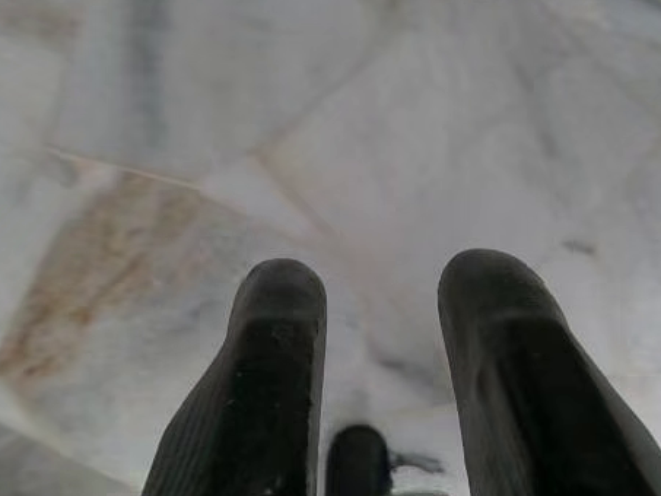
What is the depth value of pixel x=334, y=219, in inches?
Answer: 26.1
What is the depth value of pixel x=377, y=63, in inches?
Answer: 27.2
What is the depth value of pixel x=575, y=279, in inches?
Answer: 26.2
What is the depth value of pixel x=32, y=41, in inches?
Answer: 27.0
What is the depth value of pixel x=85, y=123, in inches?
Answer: 26.4
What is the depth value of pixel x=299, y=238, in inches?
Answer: 25.9
